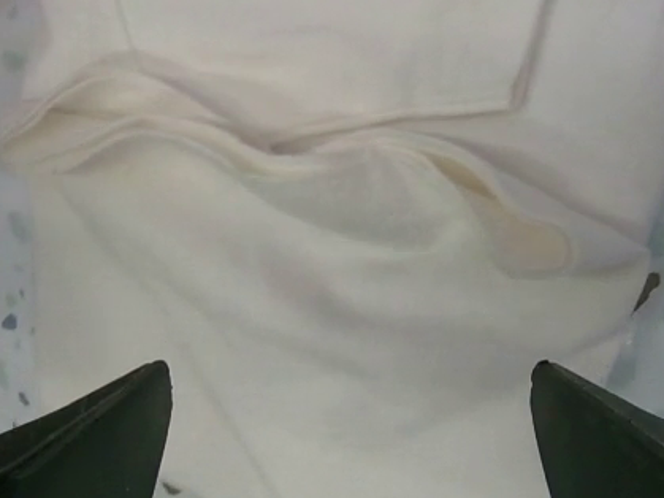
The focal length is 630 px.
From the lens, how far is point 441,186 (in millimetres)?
224

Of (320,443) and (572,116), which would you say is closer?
(572,116)

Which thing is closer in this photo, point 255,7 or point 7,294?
point 255,7

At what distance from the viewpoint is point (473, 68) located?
211 mm

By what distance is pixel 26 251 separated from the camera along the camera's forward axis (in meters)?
0.345

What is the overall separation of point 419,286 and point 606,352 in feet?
0.231

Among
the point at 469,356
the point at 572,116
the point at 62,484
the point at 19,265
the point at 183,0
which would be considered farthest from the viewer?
the point at 19,265

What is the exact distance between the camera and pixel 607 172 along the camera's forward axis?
0.197 m

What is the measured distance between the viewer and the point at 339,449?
0.884ft

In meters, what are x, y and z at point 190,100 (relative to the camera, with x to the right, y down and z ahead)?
(-0.057, -0.059, 0.259)

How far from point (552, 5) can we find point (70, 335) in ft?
0.895

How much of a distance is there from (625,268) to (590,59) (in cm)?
6.7

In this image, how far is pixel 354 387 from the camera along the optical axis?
0.851 feet

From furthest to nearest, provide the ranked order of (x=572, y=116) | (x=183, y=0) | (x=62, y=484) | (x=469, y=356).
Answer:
1. (x=183, y=0)
2. (x=469, y=356)
3. (x=572, y=116)
4. (x=62, y=484)

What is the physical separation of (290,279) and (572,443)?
16.1cm

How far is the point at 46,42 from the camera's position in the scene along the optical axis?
11.66 inches

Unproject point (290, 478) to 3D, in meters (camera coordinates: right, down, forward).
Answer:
(-0.019, 0.107, 0.285)

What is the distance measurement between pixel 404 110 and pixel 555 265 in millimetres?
76

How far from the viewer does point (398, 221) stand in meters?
0.235

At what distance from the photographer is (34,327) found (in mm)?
344

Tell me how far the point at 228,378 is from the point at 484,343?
12.3cm

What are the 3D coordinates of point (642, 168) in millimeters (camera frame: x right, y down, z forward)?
(96, -25, 191)
